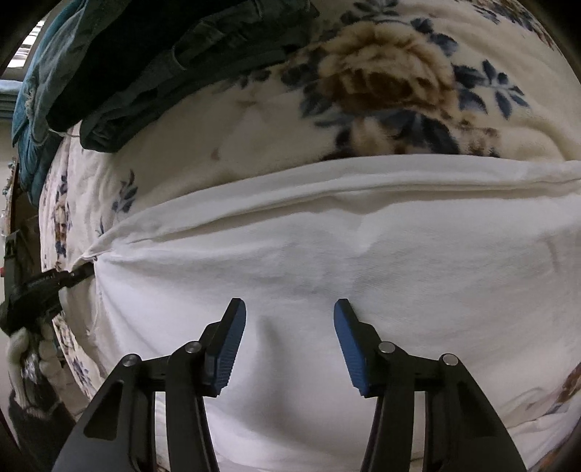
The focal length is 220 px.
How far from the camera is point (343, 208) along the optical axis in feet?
0.369

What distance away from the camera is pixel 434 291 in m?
0.096

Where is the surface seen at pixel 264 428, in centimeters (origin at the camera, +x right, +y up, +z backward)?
(-1.8, -12.8, -11.7)

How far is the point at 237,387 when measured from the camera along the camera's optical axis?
12.1 centimetres

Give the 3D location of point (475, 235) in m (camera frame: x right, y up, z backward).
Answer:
(0.098, 0.005, -0.090)

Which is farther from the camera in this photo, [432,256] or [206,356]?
[432,256]

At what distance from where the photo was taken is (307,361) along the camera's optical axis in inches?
4.41

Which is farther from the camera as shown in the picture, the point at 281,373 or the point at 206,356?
the point at 281,373

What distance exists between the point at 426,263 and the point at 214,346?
0.341 ft

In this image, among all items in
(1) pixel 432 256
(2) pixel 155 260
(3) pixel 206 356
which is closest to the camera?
(3) pixel 206 356

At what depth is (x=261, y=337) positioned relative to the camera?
0.389 ft

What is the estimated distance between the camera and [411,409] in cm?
4.5

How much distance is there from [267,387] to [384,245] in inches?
4.23

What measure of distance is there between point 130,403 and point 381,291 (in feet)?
0.383

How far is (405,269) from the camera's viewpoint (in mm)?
101

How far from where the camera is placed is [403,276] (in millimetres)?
101

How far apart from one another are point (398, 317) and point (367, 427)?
7.4cm

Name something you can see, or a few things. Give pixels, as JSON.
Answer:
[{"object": "floral fleece blanket", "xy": [381, 84]}]
